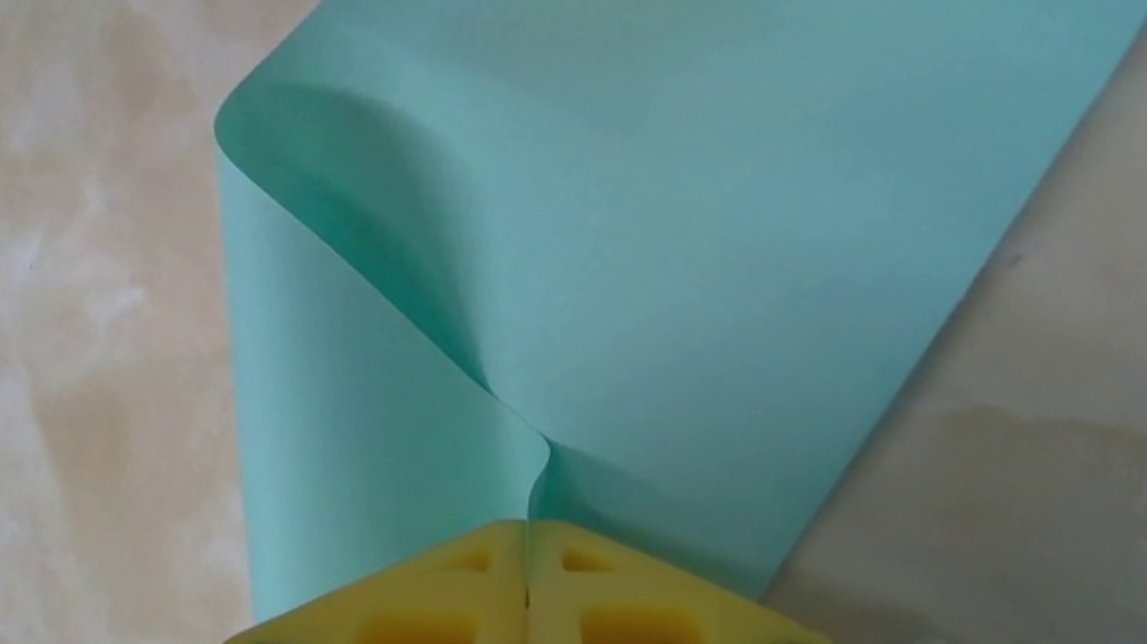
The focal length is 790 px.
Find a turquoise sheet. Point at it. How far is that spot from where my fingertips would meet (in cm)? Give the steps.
Where the fingertips would meet: pixel (532, 561), depth ≈ 9.3 cm
Turquoise sheet: pixel (643, 197), depth ≈ 9.5 cm
Ahead = object depth - fingertip depth = 9.5 - 9.3 = 0.2 cm
Right of the fingertips ≈ 1.3 cm
Down from the fingertips ≈ -4.3 cm
Distance = √(ahead² + right² + down²) = √(0.2² + 1.3² + (-4.3)²) = 4.5 cm
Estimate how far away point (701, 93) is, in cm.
9.3
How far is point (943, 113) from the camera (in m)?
0.08
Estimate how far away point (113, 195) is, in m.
0.14
